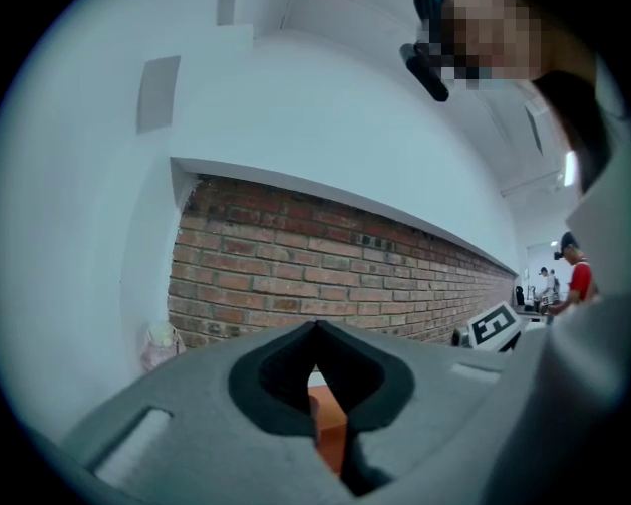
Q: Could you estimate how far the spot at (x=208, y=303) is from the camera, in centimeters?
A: 44 centimetres
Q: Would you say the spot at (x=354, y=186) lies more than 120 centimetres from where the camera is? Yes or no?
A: No
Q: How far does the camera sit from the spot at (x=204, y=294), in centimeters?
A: 44 centimetres
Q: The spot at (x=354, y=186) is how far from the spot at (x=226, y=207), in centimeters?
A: 45 centimetres
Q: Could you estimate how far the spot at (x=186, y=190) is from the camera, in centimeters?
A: 43 centimetres
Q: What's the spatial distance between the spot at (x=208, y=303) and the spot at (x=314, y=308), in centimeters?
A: 37 centimetres
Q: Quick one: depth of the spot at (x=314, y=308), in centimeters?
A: 54 centimetres
